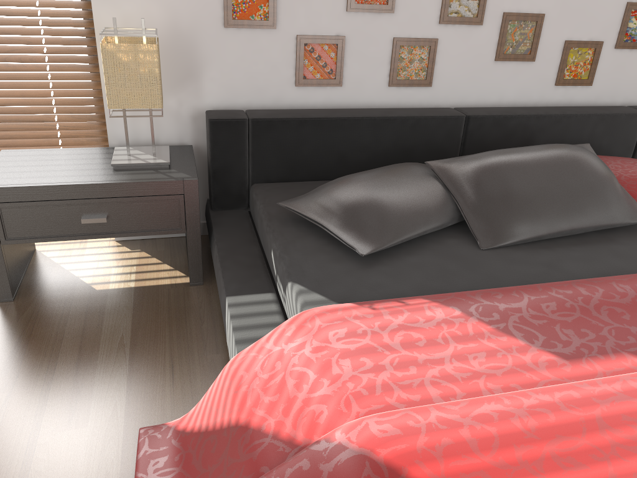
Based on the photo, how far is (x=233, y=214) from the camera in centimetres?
222

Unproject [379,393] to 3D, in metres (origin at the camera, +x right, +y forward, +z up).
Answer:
(0.12, 1.11, -0.31)

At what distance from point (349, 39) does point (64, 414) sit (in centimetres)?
170

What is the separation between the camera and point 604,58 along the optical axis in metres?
2.58

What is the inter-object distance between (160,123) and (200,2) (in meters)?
0.49

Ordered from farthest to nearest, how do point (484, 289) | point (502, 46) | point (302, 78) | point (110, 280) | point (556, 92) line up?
point (556, 92) → point (502, 46) → point (302, 78) → point (110, 280) → point (484, 289)

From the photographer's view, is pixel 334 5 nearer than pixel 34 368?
No

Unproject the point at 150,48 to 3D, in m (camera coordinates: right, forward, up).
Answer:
(-0.55, 1.80, 0.62)

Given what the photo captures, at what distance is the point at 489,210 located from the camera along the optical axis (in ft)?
5.99

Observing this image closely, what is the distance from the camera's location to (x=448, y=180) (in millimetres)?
1942

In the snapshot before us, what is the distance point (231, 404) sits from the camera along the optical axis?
49.9 inches

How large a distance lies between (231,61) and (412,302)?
50.6 inches

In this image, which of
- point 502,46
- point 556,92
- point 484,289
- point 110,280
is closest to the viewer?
point 484,289

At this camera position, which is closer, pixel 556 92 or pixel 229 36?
pixel 229 36

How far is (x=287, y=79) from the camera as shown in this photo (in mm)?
2259

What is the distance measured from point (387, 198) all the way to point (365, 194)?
72mm

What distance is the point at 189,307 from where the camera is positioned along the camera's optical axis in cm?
195

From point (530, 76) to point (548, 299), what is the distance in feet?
4.78

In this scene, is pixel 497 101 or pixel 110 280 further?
pixel 497 101

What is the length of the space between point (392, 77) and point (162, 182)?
1094 mm

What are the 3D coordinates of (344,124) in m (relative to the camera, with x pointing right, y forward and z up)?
(0.10, 2.21, 0.46)

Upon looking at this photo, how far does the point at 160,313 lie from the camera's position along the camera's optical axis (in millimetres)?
1900

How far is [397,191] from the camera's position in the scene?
1.84 meters
